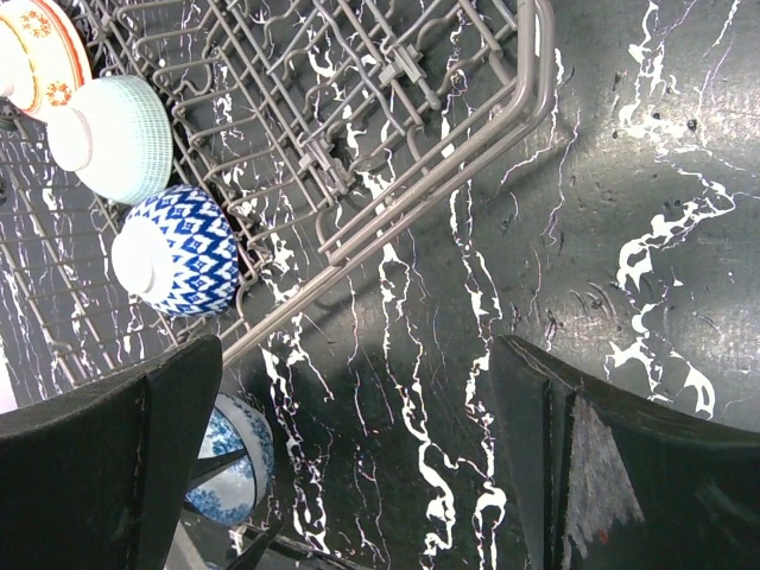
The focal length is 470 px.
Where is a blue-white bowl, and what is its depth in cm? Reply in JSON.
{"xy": [175, 249], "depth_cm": 35.5}
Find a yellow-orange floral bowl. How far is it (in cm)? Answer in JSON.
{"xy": [43, 65], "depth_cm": 40.0}
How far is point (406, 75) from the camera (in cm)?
28.7
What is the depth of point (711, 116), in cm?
21.5
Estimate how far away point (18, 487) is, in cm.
6.3
